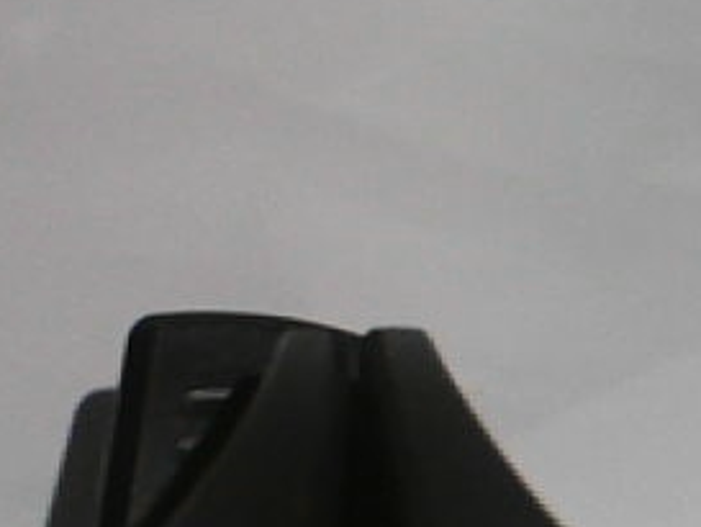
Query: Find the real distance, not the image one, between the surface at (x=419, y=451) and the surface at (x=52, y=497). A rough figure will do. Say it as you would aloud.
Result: nine centimetres
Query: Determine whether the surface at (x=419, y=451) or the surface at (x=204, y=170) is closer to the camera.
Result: the surface at (x=419, y=451)
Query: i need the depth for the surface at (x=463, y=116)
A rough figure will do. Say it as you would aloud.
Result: twenty-one centimetres
